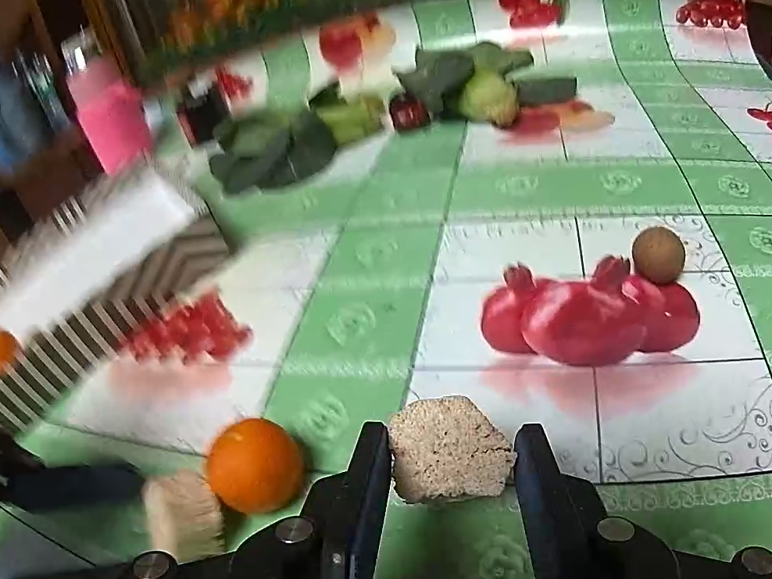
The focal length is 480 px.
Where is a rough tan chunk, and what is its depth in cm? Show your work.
Pixel: (446, 451)
Edge pixels: (447, 396), (456, 499)
Span in the image = sqrt((456 - 447)^2 + (499 - 396)^2) = 103 px
Physical span: about 2.6 cm
Distance from the camera = focal length * physical span / span in the image = 480 * 2.6 / 103 = 12.1 cm
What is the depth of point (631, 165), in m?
0.26
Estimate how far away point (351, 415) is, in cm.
17.3
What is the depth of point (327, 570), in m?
0.07
